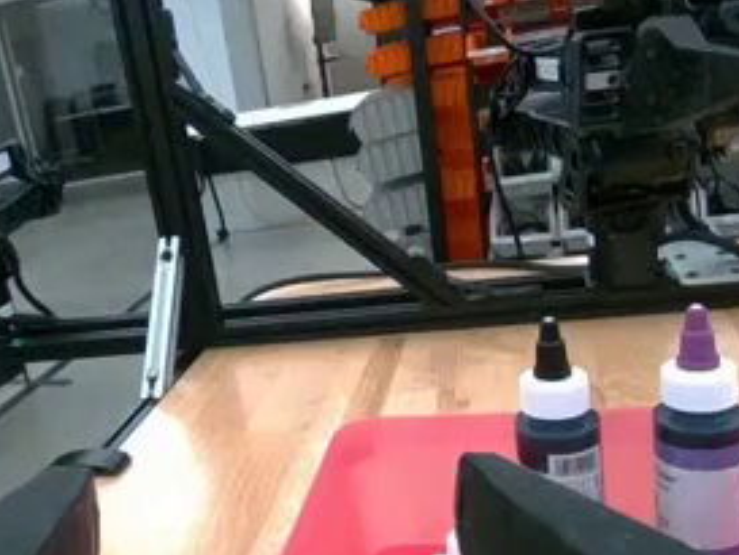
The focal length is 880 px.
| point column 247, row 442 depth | 579 mm |
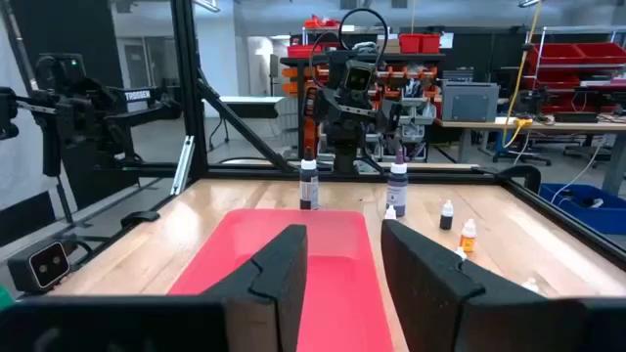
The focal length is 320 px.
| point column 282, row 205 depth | 607 mm |
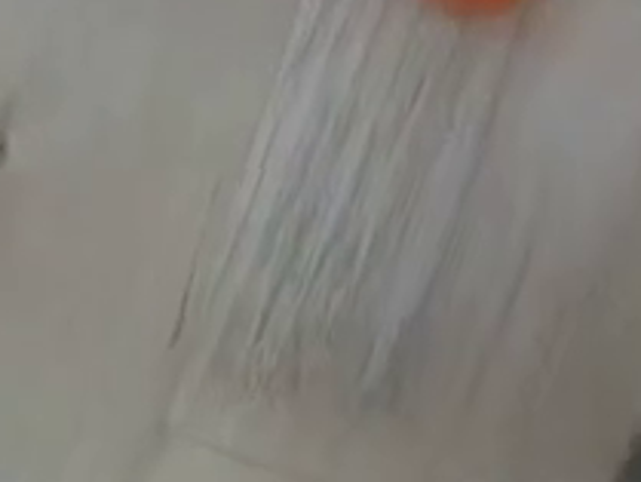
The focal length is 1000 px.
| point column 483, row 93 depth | 126 mm |
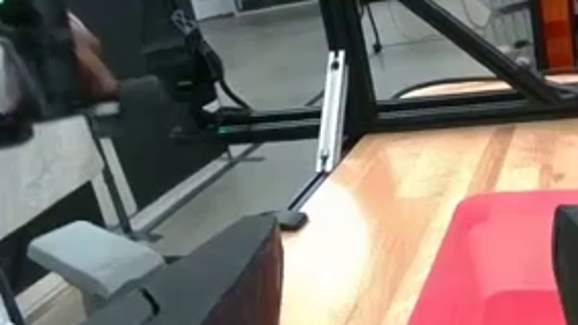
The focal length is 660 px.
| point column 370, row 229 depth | 560 mm |
